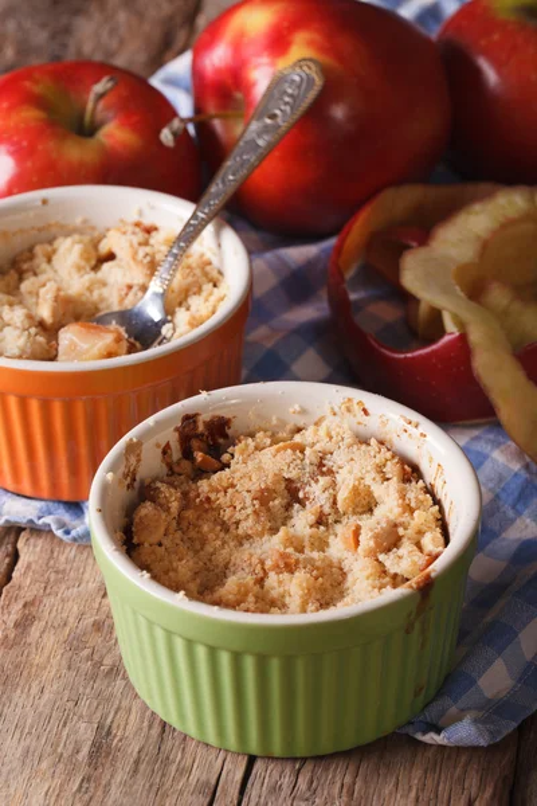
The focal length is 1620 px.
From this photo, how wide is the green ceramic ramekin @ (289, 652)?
0.090 m.

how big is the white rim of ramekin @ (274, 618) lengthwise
0.091 m.

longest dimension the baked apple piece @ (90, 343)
0.019 m.

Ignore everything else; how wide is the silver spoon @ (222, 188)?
0.023 m.

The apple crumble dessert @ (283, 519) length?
0.076 m.

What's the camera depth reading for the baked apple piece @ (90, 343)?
0.447 m.

